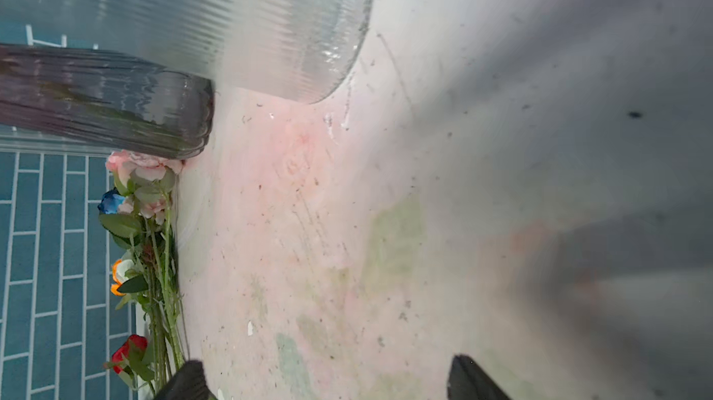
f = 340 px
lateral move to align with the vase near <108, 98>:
0.200 metres left
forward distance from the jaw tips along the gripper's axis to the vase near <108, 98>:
0.256 metres
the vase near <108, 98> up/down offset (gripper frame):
0.003 metres up
